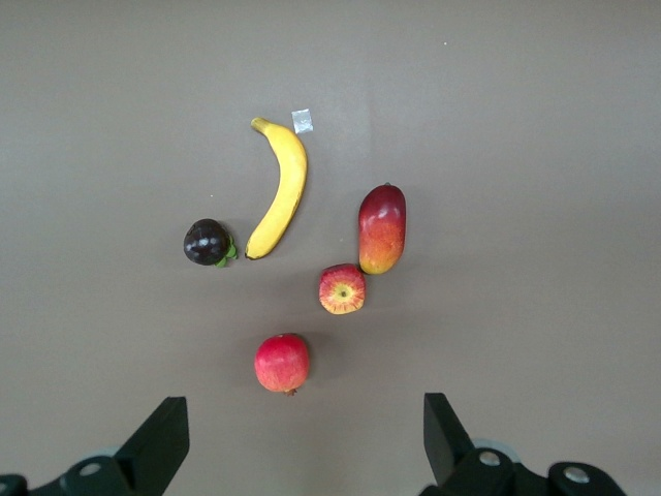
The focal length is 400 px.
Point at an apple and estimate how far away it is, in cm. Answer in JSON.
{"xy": [341, 281], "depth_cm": 52.5}
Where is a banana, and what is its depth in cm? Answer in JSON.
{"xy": [285, 144], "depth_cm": 52.3}
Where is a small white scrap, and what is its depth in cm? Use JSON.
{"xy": [302, 118], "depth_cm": 54.3}
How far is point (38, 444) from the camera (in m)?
0.638
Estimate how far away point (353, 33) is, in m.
0.523
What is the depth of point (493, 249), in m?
0.574
